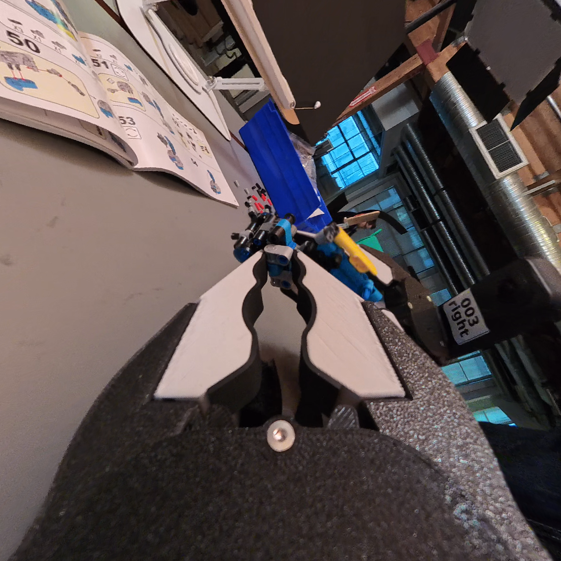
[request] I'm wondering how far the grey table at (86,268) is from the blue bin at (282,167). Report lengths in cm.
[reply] Best guess: 51.5 cm.
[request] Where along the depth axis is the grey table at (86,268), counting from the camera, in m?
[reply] Close to 0.131 m.
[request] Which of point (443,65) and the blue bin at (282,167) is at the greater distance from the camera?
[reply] Looks like point (443,65).
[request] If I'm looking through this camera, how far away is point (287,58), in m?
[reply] 0.377 m or so.
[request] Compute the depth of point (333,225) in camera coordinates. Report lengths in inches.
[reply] Point (333,225) sits about 6.0 in away.
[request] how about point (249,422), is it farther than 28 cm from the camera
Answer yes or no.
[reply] no
